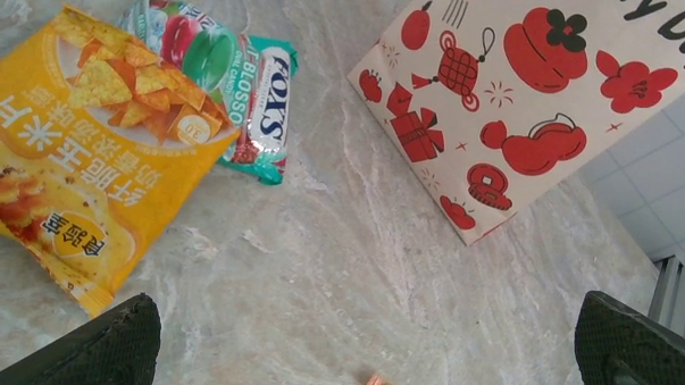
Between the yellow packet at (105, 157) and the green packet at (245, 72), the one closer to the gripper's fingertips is the yellow packet.
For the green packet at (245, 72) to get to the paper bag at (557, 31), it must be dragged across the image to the right.
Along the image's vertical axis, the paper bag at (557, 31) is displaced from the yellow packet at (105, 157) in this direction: up.
